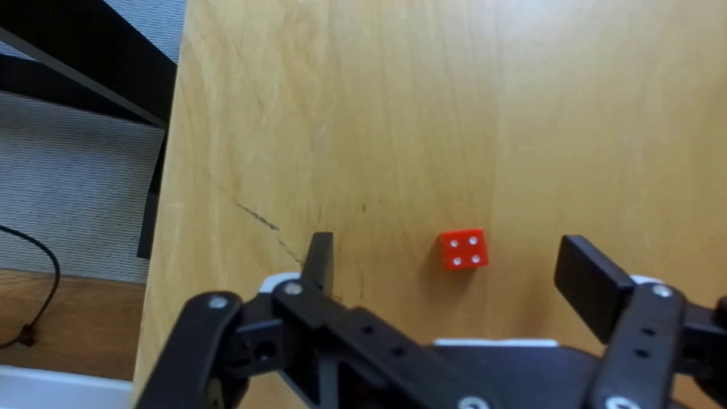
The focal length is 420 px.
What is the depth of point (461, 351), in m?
0.093
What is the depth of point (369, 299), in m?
0.176
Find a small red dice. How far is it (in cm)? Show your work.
Pixel: (463, 247)
Opposite edges: (441, 253), (485, 245)
Size in the image = √((485 − 441)² + (253 − 245)²) = 45 px
Physical size ≈ 1.7 cm
Depth = focal length × physical size ÷ size in the image = 420 × 1.7 ÷ 45 = 15.9 cm
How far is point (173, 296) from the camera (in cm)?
17.9
